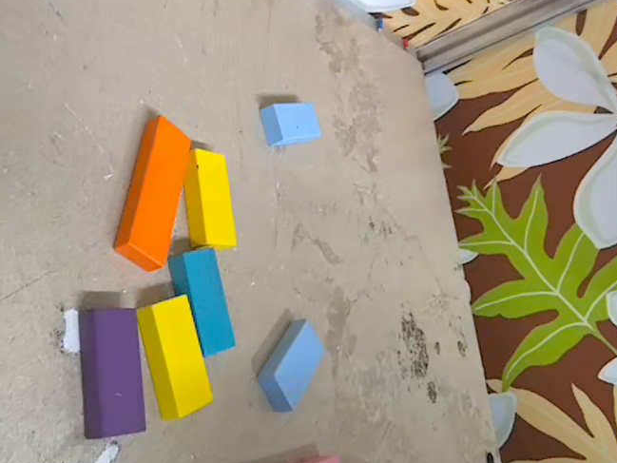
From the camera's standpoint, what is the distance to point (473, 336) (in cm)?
75.5

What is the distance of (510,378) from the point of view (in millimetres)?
819

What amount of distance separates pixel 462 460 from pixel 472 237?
11.59 inches

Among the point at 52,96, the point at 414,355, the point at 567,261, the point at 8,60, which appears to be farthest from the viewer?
the point at 567,261

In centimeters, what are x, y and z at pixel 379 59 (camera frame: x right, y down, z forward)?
(7.3, -18.1, 73.2)

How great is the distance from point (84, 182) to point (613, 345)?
0.63 metres

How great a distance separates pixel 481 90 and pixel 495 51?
0.161ft

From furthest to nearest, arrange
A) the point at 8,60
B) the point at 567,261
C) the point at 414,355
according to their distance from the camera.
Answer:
the point at 567,261 → the point at 414,355 → the point at 8,60

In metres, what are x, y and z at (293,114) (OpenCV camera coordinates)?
(-0.016, -0.089, 0.518)

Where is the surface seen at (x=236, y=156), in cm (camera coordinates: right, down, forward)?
(-5.7, -5.2, 46.8)

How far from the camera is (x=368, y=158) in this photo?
0.65 m

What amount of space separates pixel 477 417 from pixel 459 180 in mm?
300

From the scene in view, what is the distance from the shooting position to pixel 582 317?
30.82 inches

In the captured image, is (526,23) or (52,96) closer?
(52,96)

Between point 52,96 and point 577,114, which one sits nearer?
point 52,96

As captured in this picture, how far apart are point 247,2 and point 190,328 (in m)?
0.28

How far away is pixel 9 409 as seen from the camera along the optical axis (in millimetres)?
279

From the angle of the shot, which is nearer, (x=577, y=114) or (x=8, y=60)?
(x=8, y=60)

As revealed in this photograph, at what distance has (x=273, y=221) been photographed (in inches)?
19.24

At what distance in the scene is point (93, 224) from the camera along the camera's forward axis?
0.34 meters

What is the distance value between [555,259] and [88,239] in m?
0.62

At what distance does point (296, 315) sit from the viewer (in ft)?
1.59

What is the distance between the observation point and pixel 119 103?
1.249ft
